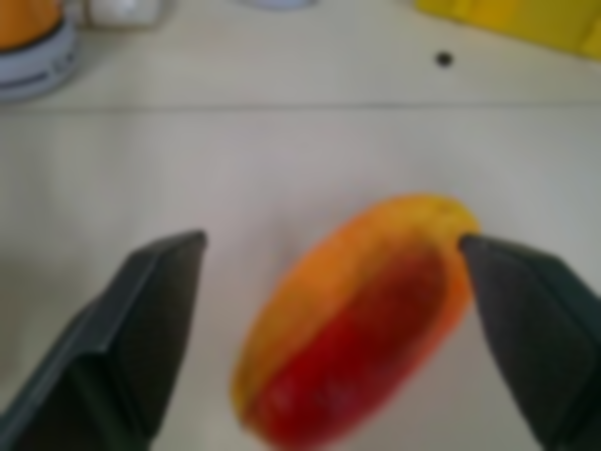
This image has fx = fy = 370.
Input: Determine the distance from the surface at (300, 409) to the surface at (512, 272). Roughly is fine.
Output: Looks like 2 inches.
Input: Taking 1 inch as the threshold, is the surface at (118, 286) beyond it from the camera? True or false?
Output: true
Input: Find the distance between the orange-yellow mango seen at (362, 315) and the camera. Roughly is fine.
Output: The depth is 4 inches.
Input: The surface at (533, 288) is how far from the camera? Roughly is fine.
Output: Estimated at 3 inches.
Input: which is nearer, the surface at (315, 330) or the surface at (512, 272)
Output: Should be the surface at (512, 272).
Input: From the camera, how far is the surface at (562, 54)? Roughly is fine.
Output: It's 11 inches away.
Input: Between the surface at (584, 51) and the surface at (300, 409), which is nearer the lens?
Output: Going with the surface at (300, 409).
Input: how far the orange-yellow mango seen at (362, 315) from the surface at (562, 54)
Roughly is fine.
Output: 12 inches
